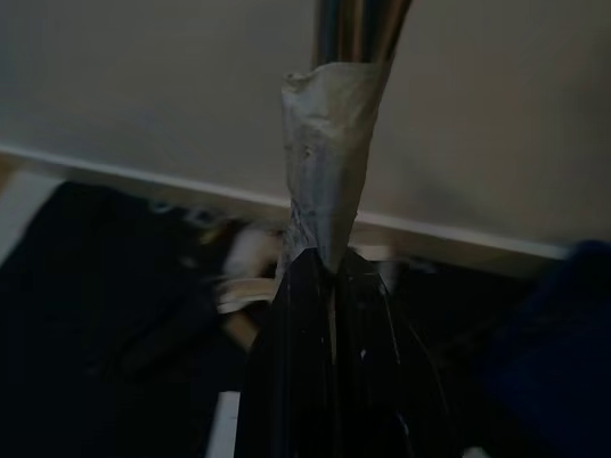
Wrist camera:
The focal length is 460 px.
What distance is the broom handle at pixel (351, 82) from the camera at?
72 millimeters
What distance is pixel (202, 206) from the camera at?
884 millimeters
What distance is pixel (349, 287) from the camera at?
82 millimeters
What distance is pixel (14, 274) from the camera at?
933 millimeters
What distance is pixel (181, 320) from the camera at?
788 millimeters
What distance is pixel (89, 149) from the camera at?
890 millimeters
